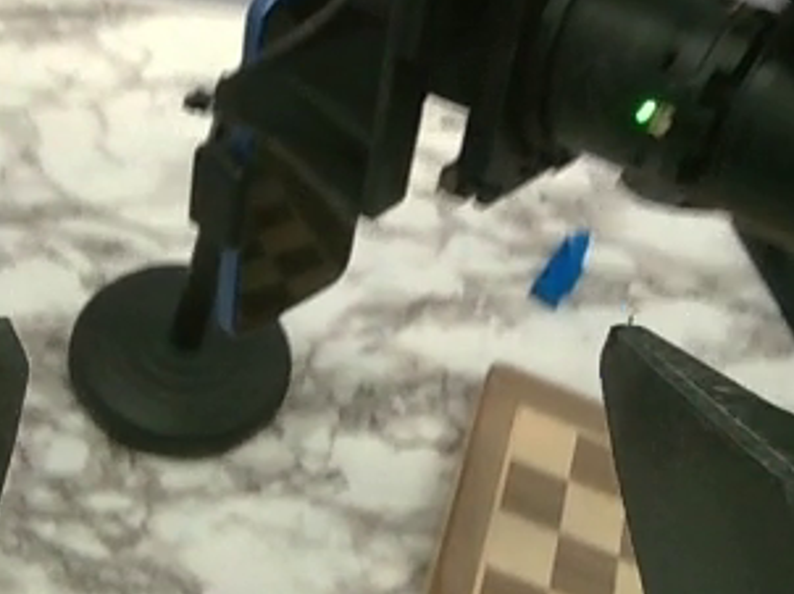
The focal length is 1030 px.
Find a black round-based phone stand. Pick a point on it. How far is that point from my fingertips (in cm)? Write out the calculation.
Where the fingertips would meet: at (309, 353), depth ≈ 14.9 cm
Black round-based phone stand: at (182, 358), depth ≈ 50.9 cm
Forward = object depth - fingertip depth = 50.9 - 14.9 = 36.0 cm
Right of the fingertips ≈ -7.8 cm
Down from the fingertips ≈ 4.8 cm
Straight-line distance = √(forward² + right² + down²) = √(36.0² + (-7.8)² + 4.8²) = 37.1 cm
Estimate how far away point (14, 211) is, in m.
0.572
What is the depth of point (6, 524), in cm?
45.9
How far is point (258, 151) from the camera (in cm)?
36.1
